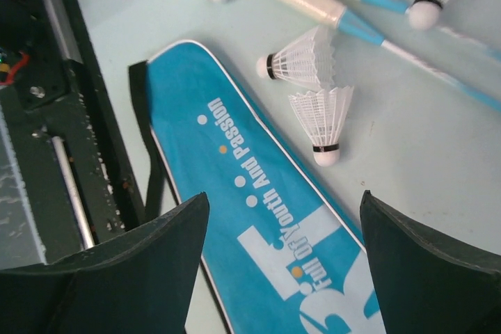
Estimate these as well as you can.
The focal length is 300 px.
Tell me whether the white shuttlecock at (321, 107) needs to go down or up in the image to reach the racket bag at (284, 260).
down

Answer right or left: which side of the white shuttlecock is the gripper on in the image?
left

